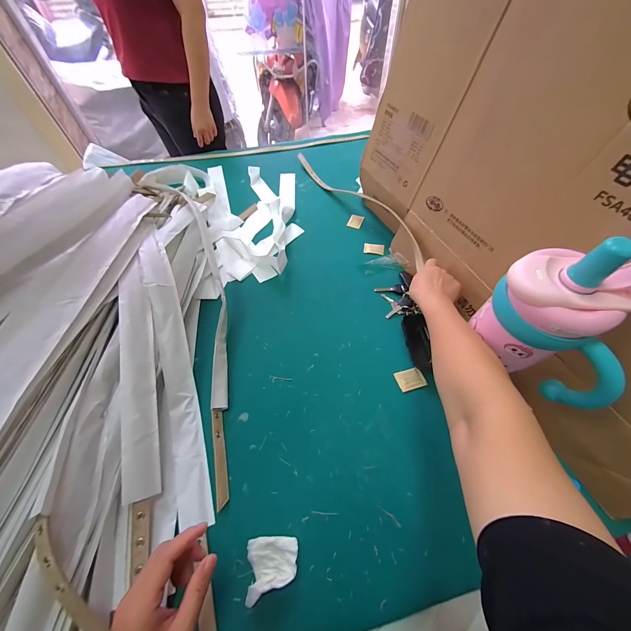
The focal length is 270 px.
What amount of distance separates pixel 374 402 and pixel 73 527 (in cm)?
41.1

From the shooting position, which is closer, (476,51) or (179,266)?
(476,51)

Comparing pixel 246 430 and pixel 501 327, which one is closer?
pixel 501 327

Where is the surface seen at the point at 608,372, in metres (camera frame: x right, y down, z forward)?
(0.296, 0.057, 0.274)

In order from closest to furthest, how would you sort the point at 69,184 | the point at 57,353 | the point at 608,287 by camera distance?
the point at 608,287 < the point at 57,353 < the point at 69,184

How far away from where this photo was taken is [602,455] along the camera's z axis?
0.368 m

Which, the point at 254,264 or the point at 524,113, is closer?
the point at 524,113

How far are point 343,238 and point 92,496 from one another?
2.159ft

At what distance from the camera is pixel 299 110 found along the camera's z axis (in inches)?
89.07

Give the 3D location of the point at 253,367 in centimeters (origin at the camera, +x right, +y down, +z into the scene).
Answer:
(-11.5, 9.5, 50.0)

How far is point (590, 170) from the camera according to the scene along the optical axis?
0.330m

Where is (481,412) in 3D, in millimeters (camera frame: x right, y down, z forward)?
(157, 92, 256)

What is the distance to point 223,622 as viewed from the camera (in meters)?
0.322

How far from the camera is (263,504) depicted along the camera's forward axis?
38.4 centimetres

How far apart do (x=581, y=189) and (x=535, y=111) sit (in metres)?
0.129

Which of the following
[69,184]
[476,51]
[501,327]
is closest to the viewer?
[501,327]

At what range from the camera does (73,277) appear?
0.416 meters

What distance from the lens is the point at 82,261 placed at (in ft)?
1.425

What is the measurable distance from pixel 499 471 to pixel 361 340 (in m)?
0.324

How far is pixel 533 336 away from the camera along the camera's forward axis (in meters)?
0.302

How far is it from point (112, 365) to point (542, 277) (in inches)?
21.52

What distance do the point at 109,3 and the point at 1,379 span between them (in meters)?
1.194

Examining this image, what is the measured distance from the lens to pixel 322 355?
1.676 ft
